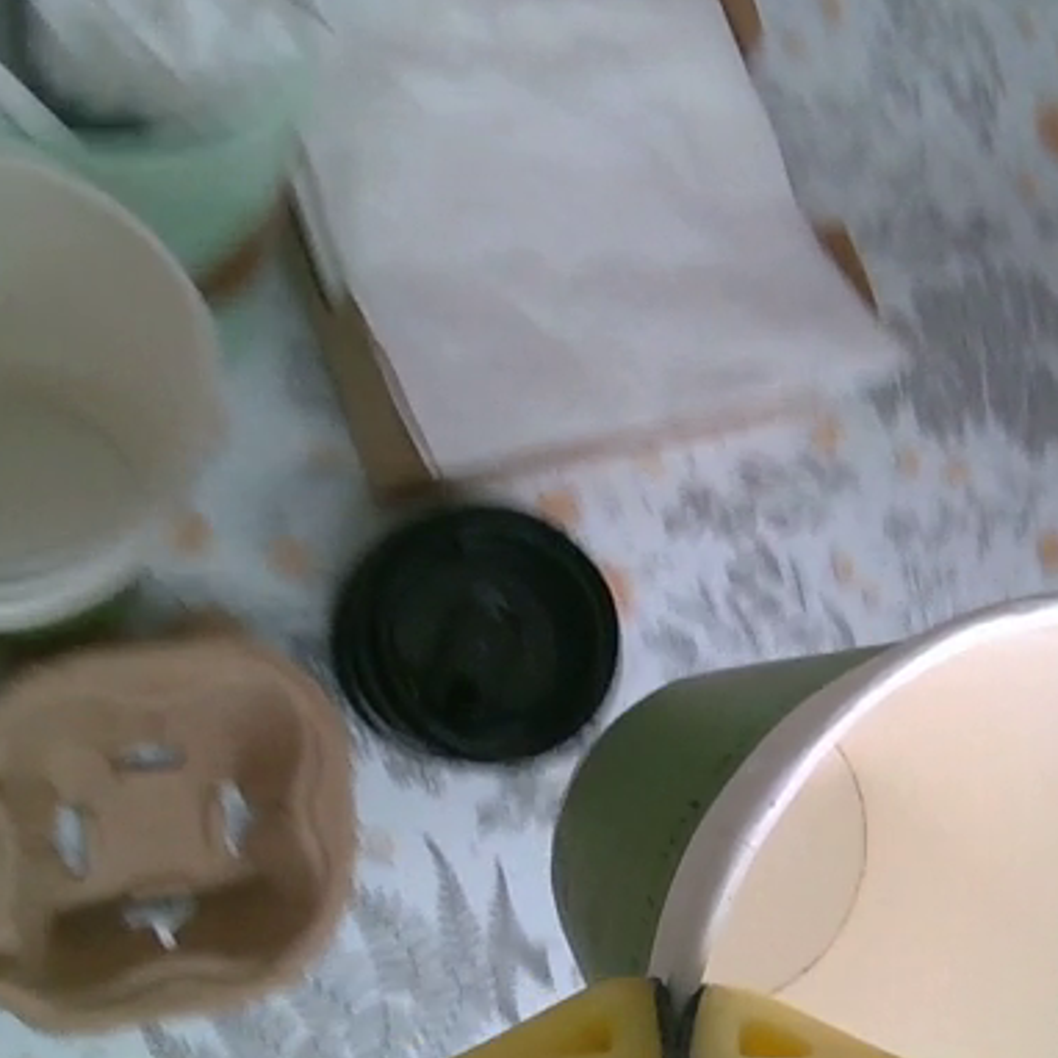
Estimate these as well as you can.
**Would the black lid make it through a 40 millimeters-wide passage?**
No

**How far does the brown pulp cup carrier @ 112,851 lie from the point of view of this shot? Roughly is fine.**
338 millimeters

